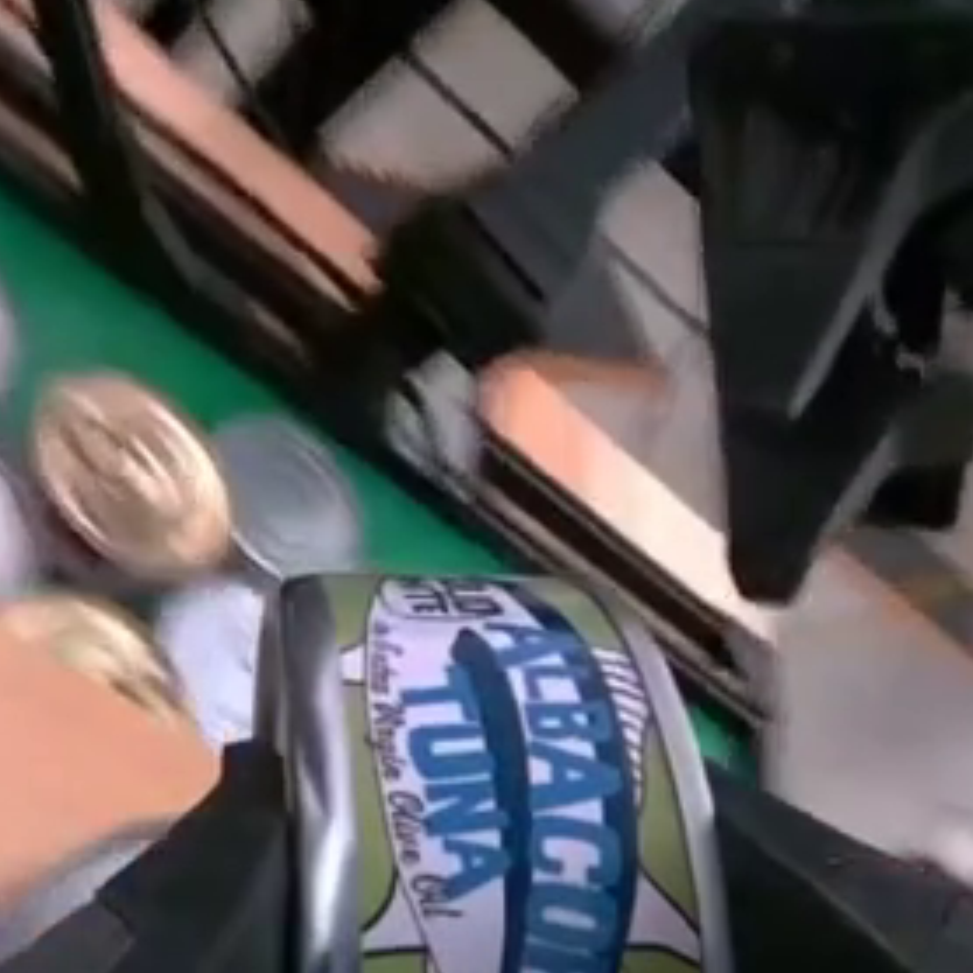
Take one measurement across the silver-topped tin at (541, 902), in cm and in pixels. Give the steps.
Actual size ≈ 3.3 cm
Opposite edges: (299, 917), (719, 892)
Size in pixels = √((719 − 299)² + (917 − 892)²) = 421 px
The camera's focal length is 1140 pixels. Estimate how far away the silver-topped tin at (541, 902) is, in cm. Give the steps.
Depth = focal length × actual size ÷ size in pixels = 1140 × 3.3 ÷ 421 = 8.9 cm
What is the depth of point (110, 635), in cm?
41.1
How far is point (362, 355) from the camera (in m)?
0.590
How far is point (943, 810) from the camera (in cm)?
321.8
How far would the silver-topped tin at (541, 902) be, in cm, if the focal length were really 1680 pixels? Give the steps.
Depth = focal length × actual size ÷ size in pixels = 1680 × 3.3 ÷ 421 = 13.2 cm
